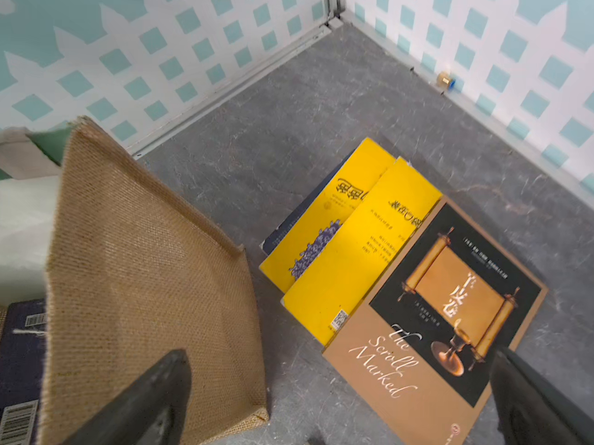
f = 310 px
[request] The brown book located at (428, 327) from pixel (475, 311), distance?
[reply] Estimated: 2.1 in.
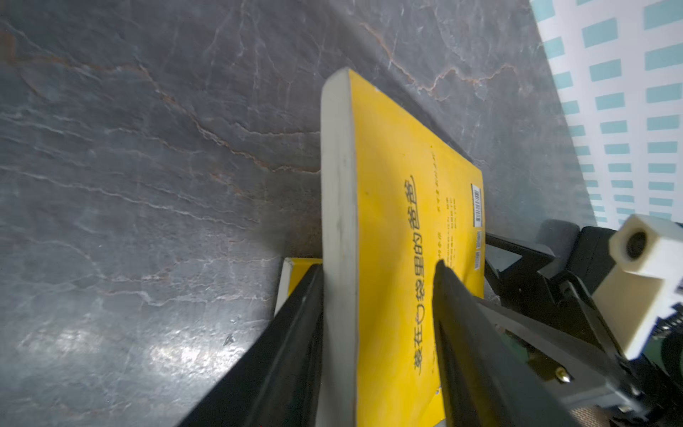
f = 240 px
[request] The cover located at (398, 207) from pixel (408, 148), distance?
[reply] Estimated: 1.3 in.
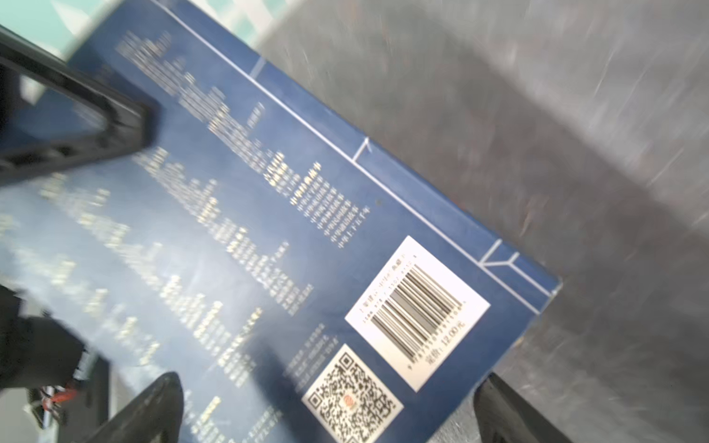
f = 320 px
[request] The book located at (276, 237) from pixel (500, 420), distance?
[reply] Estimated: 3.2 in.
